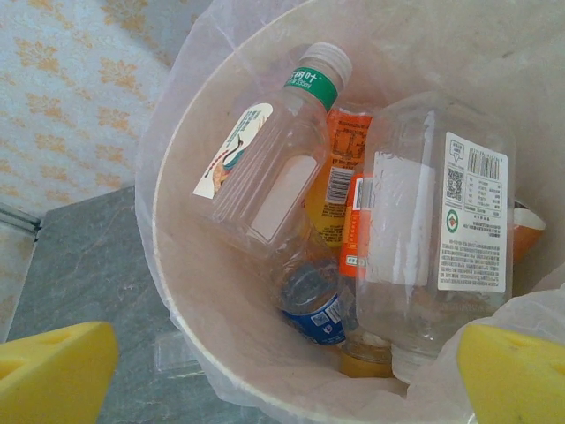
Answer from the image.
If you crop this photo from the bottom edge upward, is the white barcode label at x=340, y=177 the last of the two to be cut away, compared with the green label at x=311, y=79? No
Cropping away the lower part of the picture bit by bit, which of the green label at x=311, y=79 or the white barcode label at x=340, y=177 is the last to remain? The green label
